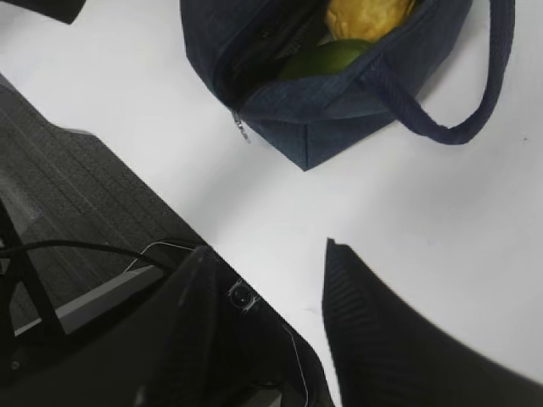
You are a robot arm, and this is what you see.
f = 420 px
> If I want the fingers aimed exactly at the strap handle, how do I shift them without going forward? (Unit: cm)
Right 6.5 cm and up 3.1 cm.
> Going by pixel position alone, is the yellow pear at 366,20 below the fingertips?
No.
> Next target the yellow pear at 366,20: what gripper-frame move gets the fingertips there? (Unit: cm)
Right 7.4 cm, up 5.8 cm and forward 22.0 cm.
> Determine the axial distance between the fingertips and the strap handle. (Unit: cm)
13.9 cm.
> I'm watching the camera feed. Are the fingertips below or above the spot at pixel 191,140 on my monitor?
Below.
